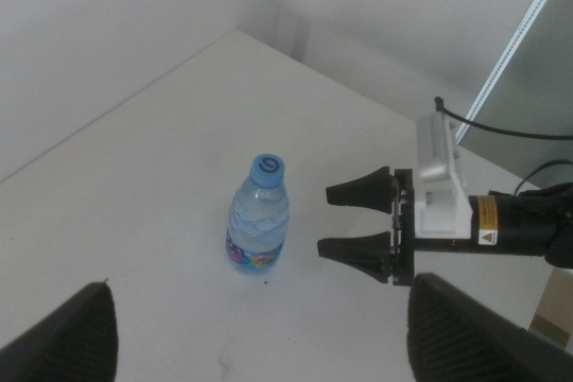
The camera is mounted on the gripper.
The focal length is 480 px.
- Along the gripper's pointing direction, how far is the fingertip plane from the bottle? Tell me briefly.
- For the fingertips to be even with the bottle, the arm must advance 13.3 inches.
